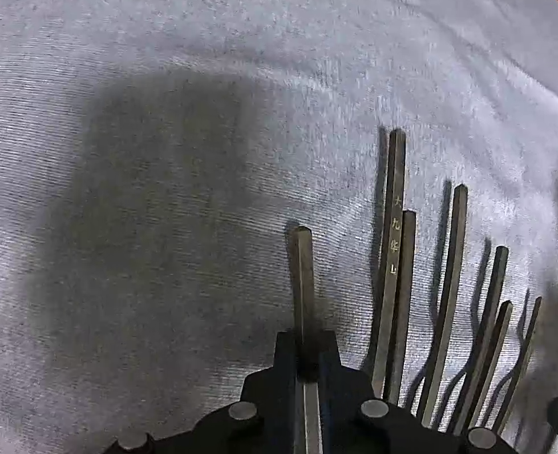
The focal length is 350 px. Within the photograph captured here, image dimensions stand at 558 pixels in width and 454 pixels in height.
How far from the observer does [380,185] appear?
0.498ft

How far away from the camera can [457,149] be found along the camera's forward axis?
0.174 metres

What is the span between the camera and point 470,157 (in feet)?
0.578

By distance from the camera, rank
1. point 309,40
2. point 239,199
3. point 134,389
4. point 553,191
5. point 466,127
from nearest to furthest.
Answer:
1. point 134,389
2. point 239,199
3. point 309,40
4. point 466,127
5. point 553,191

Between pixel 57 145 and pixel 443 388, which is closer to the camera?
pixel 57 145

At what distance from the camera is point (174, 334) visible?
11.4cm

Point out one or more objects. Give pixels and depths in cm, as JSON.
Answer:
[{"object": "chopstick", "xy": [303, 272], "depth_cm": 13.2}]

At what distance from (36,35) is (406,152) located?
188 millimetres

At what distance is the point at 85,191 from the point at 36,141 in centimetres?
3.2

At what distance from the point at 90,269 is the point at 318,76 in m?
0.126

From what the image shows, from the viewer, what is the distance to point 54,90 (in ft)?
0.379

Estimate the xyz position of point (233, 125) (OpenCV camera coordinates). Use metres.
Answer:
(-0.018, -0.041, 0.136)

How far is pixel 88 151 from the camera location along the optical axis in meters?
0.116

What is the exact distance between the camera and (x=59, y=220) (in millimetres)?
109

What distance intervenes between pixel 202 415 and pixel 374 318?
0.078m

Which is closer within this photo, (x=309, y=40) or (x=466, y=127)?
(x=309, y=40)

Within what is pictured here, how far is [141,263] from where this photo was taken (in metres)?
0.115

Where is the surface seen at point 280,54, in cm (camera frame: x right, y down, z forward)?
(0.0, -8.0, 15.0)
